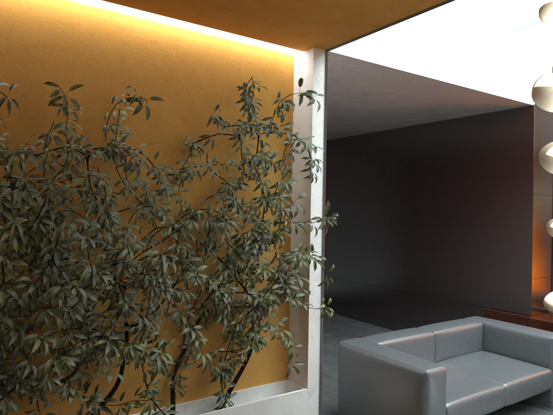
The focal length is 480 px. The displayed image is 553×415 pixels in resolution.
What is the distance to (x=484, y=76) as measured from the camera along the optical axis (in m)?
4.91

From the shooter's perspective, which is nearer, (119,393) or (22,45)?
(22,45)

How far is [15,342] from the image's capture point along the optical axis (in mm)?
2614

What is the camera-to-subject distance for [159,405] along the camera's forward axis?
324 cm

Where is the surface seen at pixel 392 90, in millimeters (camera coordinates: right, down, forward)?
(1193, -1198, 4908)

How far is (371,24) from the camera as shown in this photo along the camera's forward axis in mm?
3189

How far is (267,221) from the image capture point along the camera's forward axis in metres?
3.42

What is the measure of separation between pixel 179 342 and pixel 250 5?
89.1 inches

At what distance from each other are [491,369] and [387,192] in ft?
11.4

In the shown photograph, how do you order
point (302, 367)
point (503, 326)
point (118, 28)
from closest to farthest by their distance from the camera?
point (118, 28) → point (302, 367) → point (503, 326)

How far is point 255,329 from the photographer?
3.52 metres

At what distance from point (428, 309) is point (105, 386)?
4.78 meters

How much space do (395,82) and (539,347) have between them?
2.79 m

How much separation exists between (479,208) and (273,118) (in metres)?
3.47

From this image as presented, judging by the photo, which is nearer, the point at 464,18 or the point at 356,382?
the point at 356,382

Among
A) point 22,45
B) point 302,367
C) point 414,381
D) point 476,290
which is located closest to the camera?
point 22,45

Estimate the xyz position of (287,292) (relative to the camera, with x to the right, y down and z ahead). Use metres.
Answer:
(0.07, 0.59, 3.32)

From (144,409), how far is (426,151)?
5.12m

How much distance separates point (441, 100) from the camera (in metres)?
5.29

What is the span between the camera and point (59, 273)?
2.56 m

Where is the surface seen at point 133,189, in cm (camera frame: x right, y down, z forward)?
(-86, -11, 287)

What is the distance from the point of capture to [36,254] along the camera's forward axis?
2.56m

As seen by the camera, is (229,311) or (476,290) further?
(476,290)
